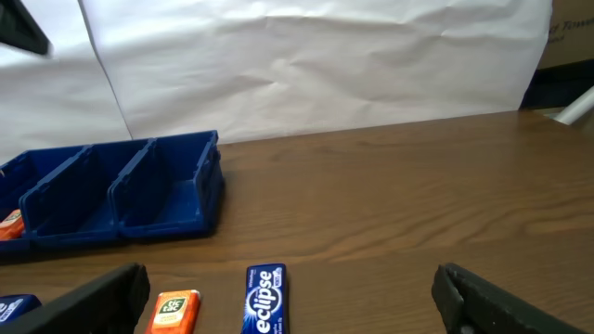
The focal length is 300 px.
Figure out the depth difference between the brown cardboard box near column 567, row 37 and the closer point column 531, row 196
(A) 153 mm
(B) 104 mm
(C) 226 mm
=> C
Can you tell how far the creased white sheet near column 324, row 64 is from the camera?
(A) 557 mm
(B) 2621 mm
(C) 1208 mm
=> A
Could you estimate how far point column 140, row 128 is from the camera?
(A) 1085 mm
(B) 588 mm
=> B
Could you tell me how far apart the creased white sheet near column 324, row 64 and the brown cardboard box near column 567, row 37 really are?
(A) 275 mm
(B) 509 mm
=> B
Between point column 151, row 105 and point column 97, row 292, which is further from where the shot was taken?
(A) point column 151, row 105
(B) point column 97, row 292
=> A
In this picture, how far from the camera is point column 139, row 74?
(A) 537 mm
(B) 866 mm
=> A
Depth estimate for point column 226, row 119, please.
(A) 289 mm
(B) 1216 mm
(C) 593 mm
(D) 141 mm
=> C
